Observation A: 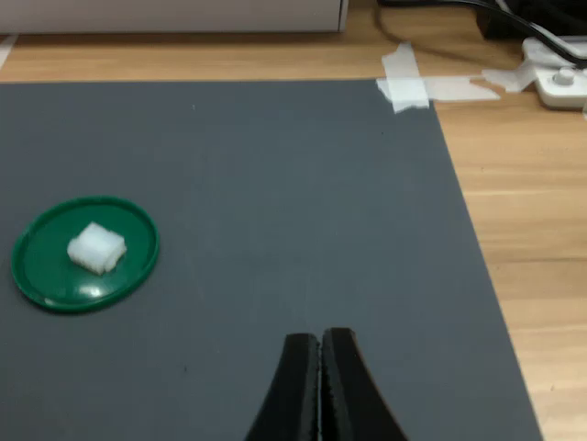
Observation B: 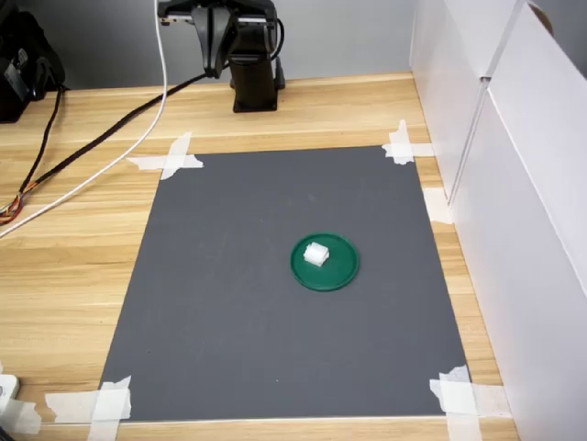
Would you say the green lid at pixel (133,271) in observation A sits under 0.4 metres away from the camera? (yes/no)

Yes

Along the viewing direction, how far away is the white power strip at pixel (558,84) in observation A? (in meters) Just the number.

0.45

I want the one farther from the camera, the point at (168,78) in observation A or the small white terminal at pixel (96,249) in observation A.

point at (168,78) in observation A

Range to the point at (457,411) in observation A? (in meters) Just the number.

0.29

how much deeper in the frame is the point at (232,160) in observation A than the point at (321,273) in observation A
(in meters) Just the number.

0.06

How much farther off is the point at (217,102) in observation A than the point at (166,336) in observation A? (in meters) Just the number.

0.13

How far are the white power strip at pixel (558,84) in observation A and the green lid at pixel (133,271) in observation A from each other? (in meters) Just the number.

0.36

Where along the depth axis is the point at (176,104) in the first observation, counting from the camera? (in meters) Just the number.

0.45

